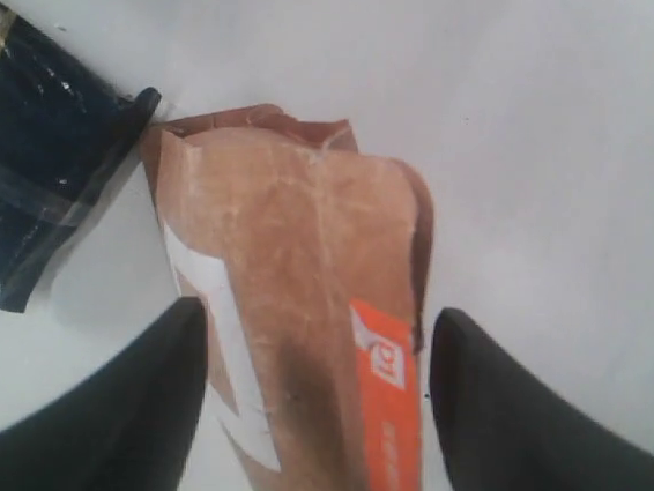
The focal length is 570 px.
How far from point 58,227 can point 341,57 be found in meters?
0.145

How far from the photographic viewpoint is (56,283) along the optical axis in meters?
0.234

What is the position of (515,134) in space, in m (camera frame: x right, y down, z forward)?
(0.103, -0.061, 0.308)

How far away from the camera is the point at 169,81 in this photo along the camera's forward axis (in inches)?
9.40

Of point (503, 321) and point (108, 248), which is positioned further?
point (503, 321)

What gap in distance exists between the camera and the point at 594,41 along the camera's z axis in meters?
0.320

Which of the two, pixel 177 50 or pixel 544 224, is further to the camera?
pixel 544 224

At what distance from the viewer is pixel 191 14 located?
0.238m

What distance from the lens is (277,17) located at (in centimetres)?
25.2

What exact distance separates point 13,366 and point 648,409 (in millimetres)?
361

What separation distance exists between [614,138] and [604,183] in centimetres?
2.7

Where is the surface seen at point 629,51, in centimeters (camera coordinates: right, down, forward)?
(17.7, -11.4, 33.0)

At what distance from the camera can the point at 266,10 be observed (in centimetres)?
25.0

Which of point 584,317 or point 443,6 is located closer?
point 443,6

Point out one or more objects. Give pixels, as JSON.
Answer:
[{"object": "pouch", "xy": [295, 223]}]

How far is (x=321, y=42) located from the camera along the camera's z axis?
0.857 feet

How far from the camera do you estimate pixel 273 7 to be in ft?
0.823

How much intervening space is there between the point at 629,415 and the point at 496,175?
0.183 meters
